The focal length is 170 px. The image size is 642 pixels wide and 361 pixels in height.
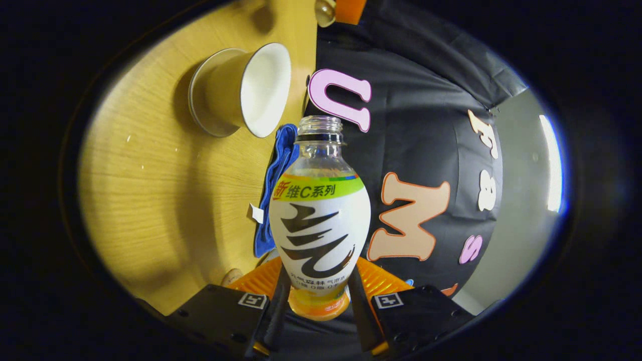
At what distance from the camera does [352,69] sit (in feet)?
1.83

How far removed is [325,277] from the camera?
0.08 metres

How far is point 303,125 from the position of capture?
3.50 inches

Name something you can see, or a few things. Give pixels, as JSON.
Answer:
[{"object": "teacup", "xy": [246, 90]}, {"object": "uncapped water bottle", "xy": [320, 220]}]

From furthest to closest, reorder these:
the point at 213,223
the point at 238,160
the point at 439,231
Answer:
the point at 439,231 → the point at 238,160 → the point at 213,223

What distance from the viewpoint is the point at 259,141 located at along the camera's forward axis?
30.1 cm

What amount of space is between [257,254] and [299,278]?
362 millimetres

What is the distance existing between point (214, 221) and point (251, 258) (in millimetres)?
219

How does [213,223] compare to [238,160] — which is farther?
[238,160]

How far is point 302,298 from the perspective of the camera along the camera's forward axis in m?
0.09

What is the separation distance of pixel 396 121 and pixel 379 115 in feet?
0.28

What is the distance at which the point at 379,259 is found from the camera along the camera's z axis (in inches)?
21.27

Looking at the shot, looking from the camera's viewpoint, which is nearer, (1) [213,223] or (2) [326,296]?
(2) [326,296]

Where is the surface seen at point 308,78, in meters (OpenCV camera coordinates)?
(-0.053, -0.496, 0.524)

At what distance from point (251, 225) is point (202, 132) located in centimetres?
26.8

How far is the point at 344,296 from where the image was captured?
0.333 ft

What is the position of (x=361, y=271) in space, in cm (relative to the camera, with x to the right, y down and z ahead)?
(2.9, 7.0, 9.8)

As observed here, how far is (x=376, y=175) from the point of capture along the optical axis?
0.58 m
